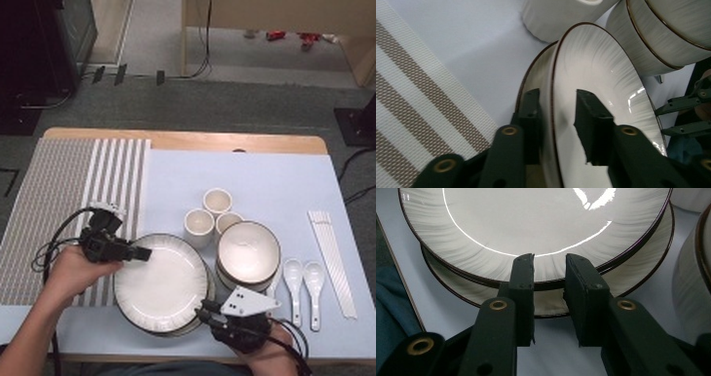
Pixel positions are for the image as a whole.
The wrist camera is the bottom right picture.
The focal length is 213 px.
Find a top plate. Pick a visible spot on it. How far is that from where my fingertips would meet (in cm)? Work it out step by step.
Where the fingertips would meet: pixel (548, 271), depth: about 11.2 cm
Top plate: pixel (531, 196), depth: about 17.7 cm
Ahead = object depth - fingertip depth = 17.7 - 11.2 = 6.5 cm
Right of the fingertips: about -0.9 cm
Down from the fingertips: about -5.9 cm
Total distance = sqrt(ahead^2 + right^2 + down^2) = sqrt(6.5^2 + (-0.9)^2 + (-5.9)^2) = 8.8 cm
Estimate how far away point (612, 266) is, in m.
0.099
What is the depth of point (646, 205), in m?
0.130
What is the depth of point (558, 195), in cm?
17.4
